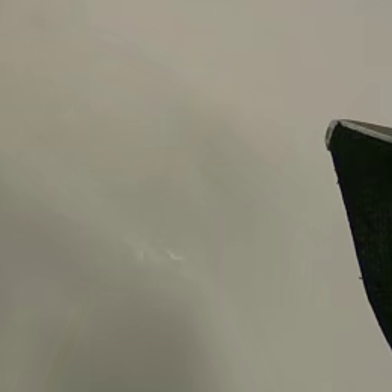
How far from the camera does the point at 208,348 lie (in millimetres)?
119

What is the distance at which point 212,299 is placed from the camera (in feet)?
0.405

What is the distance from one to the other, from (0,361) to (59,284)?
0.76 inches

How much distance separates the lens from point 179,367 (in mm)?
118

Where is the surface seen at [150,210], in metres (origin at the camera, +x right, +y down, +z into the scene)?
(-0.010, 0.003, 0.131)

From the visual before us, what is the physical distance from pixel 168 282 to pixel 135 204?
19 millimetres

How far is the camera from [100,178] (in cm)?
13.2

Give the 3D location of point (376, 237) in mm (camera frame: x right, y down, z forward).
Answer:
(25, 6, 89)

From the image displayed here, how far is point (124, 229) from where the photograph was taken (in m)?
0.127

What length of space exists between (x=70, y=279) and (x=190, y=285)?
25mm

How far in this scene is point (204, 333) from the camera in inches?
4.72

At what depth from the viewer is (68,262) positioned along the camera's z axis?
120 millimetres

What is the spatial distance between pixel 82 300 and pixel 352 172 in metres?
0.056

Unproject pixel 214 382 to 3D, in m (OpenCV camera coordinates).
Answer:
(0.003, 0.036, 0.117)

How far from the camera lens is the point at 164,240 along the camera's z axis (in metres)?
0.128

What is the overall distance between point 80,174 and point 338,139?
5.7cm

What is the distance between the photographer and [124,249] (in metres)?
0.125
